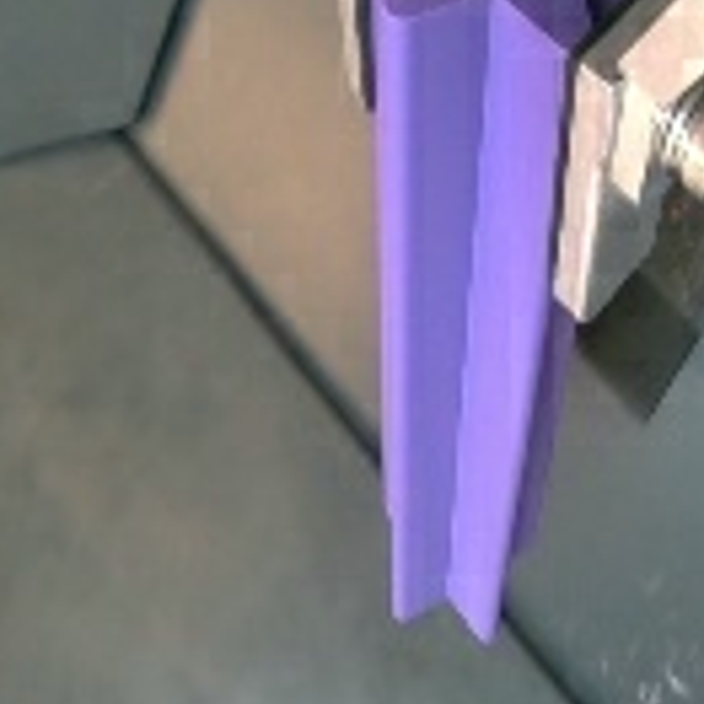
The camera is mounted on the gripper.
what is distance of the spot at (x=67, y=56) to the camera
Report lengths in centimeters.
Roughly 46.4 cm.
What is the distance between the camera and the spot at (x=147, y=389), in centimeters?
Roughly 45.4 cm.
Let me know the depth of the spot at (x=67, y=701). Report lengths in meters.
Roughly 0.415 m.
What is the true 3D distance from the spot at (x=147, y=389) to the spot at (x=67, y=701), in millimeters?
Roughly 119 mm.
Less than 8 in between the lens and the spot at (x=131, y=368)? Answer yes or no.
No.
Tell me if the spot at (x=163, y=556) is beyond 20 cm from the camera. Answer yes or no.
Yes.
